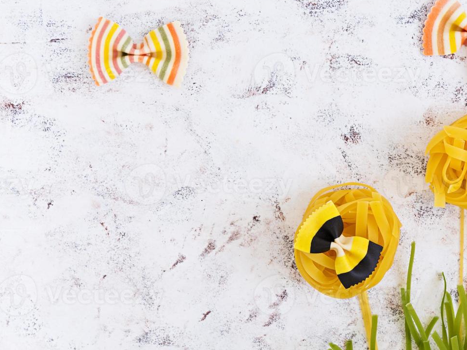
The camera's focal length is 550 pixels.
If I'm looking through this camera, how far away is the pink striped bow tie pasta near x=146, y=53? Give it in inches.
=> Somewhere near 11.8 inches.
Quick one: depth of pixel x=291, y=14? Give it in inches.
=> Looks like 12.2 inches.
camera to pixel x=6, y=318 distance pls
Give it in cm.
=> Estimated at 31.7 centimeters.
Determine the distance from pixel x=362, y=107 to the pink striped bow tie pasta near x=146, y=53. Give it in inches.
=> 4.8 inches
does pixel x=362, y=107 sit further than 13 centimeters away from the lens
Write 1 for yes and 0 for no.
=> 1
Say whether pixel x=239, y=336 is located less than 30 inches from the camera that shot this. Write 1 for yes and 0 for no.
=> 1
